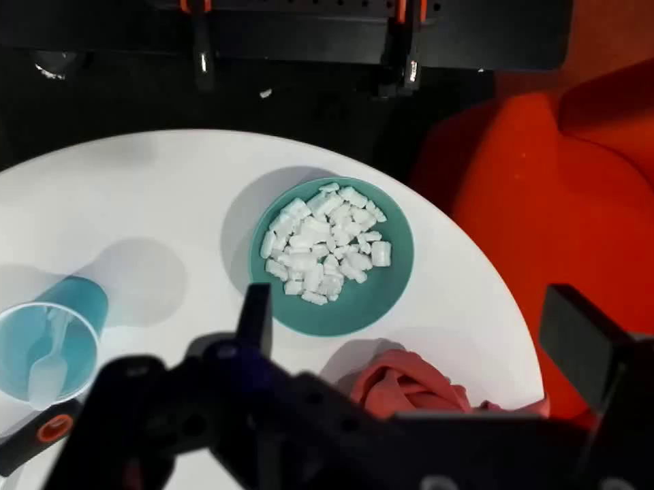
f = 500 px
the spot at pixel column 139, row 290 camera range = 0.548 m
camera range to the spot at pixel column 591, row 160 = 0.822 m
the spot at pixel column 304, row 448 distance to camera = 0.084 m
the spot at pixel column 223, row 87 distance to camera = 1.173 m
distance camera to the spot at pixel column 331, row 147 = 1.259 m
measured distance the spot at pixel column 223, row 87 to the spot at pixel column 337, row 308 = 0.793 m
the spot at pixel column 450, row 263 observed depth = 0.614 m
